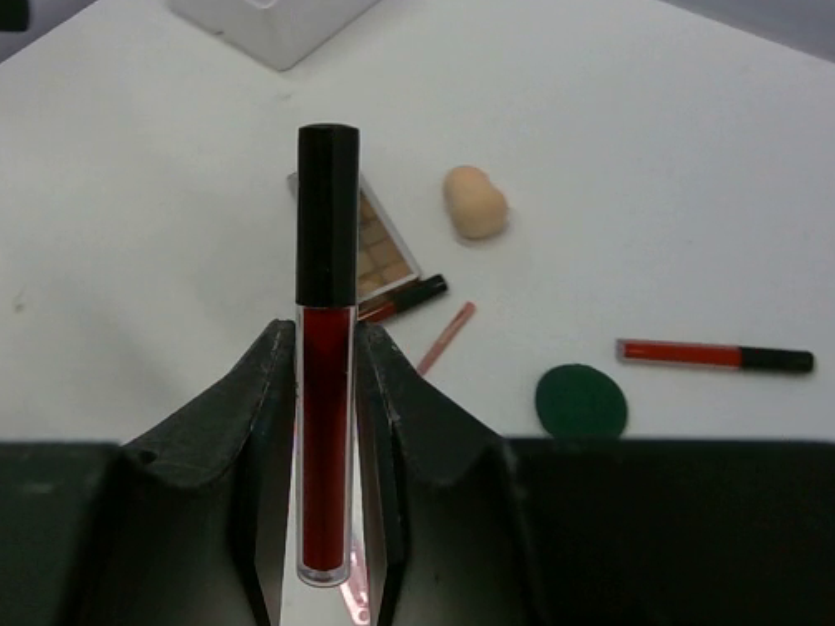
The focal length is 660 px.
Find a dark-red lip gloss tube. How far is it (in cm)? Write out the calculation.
Location: (327, 148)
Edge pixels: (321, 586), (328, 125)
Size in pixels = sqrt((328 - 321)^2 + (586 - 125)^2) = 461 px
Physical size: about 10.3 cm
Distance from the camera = focal length * physical size / size in pixels = 660 * 10.3 / 461 = 14.7 cm
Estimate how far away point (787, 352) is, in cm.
36.5
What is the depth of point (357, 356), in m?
0.129
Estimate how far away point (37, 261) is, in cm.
50.4
